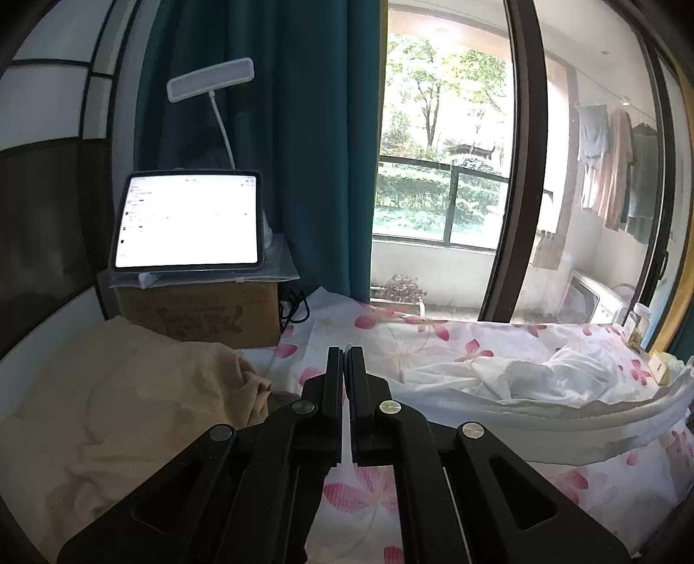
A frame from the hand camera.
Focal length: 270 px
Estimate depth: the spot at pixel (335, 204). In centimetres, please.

42.7 centimetres

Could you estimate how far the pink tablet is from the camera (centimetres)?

Not in view

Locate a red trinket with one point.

Not in frame

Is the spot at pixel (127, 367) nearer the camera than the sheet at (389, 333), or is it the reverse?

The spot at pixel (127, 367)

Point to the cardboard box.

(198, 316)

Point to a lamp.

(210, 80)

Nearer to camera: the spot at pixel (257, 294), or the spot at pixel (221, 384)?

The spot at pixel (221, 384)

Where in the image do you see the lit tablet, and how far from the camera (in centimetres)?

(187, 219), 34.6 centimetres

